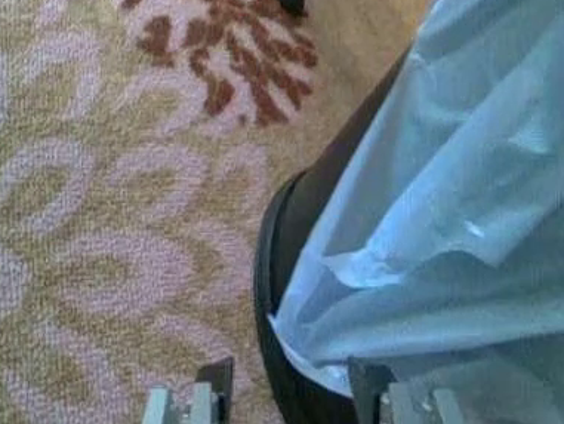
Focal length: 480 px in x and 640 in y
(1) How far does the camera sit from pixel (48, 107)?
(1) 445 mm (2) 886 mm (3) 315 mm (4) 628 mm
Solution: (3)
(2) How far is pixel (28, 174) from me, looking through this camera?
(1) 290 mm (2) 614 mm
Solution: (1)
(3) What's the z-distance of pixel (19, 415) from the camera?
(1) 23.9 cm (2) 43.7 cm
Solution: (1)
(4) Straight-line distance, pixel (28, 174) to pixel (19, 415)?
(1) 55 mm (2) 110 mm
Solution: (2)
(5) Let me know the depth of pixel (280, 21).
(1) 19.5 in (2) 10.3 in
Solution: (1)
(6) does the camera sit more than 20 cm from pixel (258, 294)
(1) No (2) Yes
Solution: (2)
